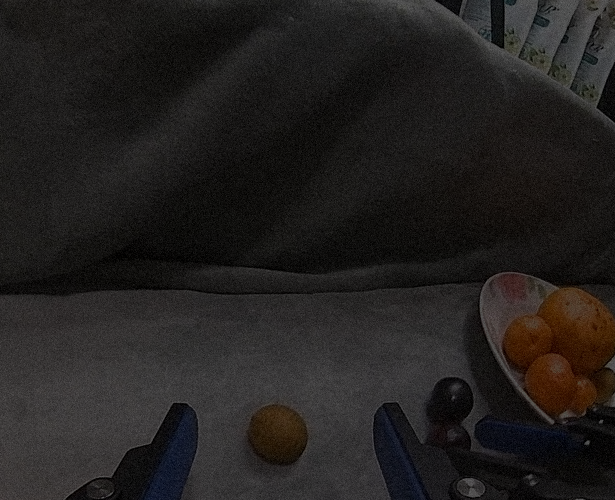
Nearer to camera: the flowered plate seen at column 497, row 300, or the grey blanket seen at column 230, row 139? grey blanket
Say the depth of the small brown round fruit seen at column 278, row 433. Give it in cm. 15.7
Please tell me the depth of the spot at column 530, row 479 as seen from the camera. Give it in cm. 11.7
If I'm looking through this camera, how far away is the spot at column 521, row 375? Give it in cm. 23.7
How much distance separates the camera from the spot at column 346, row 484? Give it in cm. 15.9
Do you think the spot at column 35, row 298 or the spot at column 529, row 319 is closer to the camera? spot at column 35, row 298
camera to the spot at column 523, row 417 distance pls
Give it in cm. 21.6
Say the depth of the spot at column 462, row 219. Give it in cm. 28.6
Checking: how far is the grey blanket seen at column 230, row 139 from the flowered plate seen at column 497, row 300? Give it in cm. 22.2
